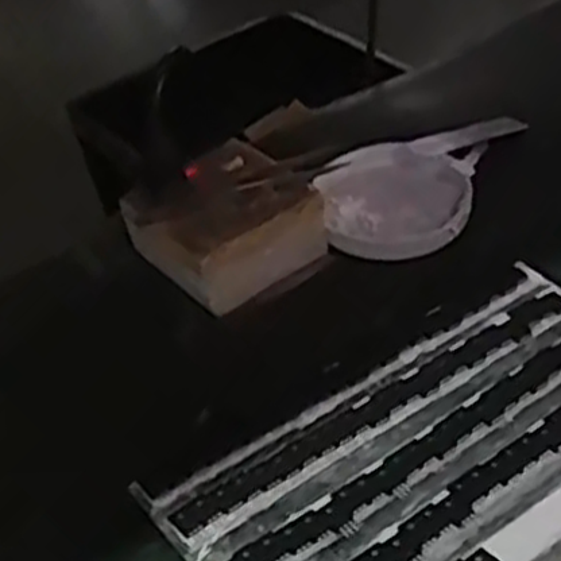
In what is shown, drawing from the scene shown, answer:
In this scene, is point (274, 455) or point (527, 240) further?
point (527, 240)

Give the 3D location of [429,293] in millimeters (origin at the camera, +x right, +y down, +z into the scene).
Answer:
(85, 7, 542)

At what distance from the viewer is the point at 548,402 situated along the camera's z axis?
1.439 ft

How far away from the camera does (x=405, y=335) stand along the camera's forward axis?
569 millimetres

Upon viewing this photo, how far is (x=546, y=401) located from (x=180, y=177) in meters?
0.260

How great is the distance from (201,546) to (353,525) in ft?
0.222

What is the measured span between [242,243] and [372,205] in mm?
108

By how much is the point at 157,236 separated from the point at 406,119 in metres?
0.225

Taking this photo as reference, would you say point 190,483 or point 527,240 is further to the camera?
point 527,240

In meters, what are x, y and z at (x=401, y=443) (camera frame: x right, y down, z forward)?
(0.057, 0.076, 0.438)

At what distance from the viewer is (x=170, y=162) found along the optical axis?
1.927 feet

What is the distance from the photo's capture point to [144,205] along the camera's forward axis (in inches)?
22.50

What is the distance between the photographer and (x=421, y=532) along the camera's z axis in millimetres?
395

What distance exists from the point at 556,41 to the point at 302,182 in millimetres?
383

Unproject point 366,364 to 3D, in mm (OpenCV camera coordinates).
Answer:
(53, 52, 589)

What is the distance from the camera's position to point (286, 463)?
43.5 cm

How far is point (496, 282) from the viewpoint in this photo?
1.732ft

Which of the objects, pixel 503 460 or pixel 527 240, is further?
pixel 527 240

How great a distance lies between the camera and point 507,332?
0.481 metres

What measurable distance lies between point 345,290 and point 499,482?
19.9 centimetres

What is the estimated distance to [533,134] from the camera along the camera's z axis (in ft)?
2.160
